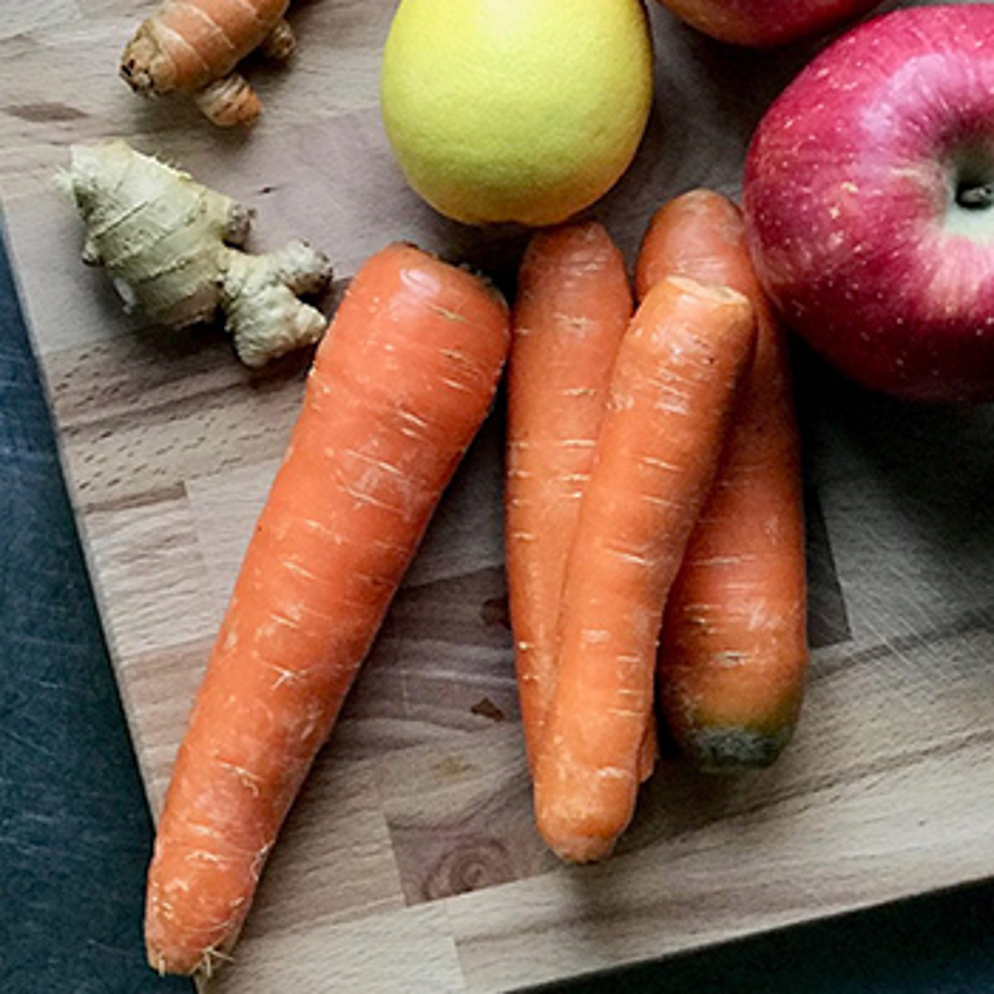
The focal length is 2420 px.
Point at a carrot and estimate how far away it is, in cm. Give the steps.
Pixel: (316, 580)
Edges: (163, 967), (447, 268)
Size in pixels = sqrt((447 - 163)^2 + (967 - 268)^2) = 754 px
True size ≈ 16.4 cm
Distance = focal length * true size / size in pixels = 2420 * 16.4 / 754 = 52.6 cm
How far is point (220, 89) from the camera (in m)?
0.524
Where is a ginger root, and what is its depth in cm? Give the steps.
Pixel: (191, 254)
Edges: (66, 171), (322, 336)
Size in pixels = sqrt((322 - 66)^2 + (336 - 171)^2) = 305 px
True size ≈ 6.5 cm
Distance = focal length * true size / size in pixels = 2420 * 6.5 / 305 = 51.6 cm
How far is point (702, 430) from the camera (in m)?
0.503
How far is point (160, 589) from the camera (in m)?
0.535
